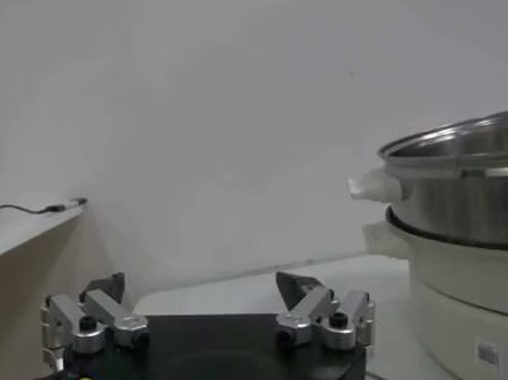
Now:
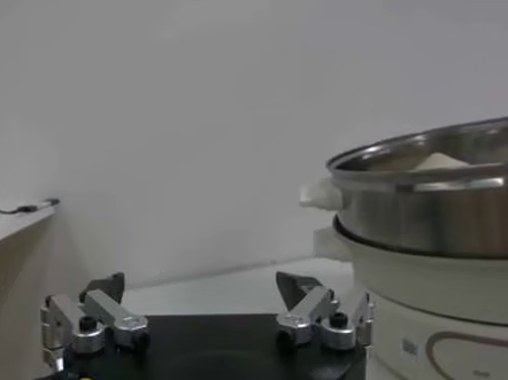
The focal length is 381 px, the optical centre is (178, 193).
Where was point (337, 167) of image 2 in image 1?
[391, 154]
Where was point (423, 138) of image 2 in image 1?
[489, 122]
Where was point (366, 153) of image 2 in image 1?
[422, 140]
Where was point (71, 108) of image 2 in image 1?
[98, 104]
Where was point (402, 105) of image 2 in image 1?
[451, 90]
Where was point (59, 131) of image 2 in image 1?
[85, 128]
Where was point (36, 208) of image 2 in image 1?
[64, 207]
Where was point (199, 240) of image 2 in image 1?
[231, 238]
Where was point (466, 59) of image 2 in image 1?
out of view
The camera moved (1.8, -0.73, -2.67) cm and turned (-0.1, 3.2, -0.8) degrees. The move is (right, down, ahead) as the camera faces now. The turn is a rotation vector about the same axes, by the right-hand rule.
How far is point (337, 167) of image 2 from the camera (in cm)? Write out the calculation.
In image 1: (391, 154)
Lens distortion: small
Without the rotation = (391, 154) rotated by (0.1, -3.2, 0.8) degrees = (364, 157)
Disparity in x = 364 − 337 = 27 px
Pixels from centre = 364 − 178 = 186 px
Depth = (focal length × move right − pixels from centre × move ahead) ÷ disparity = (381 × 1.8 − 186 × (-2.67)) ÷ 27 = (685.8 − (-496.62)) ÷ 27 = 1182.42 ÷ 27 = 43.8 cm
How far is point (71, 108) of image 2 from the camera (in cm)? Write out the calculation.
In image 1: (98, 104)
Lens distortion: small
Without the rotation = (98, 104) rotated by (0.1, -3.2, 0.8) degrees = (77, 101)
Disparity in y = 101 − 108 = -7 px, too small to triangulate
Estimated depth ≈ 76.3 cm
